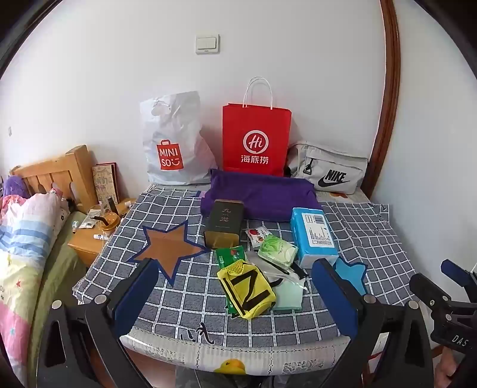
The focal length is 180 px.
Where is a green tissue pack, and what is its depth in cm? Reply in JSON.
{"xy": [278, 249], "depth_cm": 37.7}
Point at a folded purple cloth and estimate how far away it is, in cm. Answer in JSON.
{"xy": [259, 194], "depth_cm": 61.4}
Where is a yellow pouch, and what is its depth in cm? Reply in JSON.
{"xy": [245, 288], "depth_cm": 30.6}
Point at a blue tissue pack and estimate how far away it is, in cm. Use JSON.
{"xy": [314, 232], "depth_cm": 39.8}
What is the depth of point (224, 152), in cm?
63.0
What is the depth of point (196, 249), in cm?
42.0
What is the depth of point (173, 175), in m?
0.596
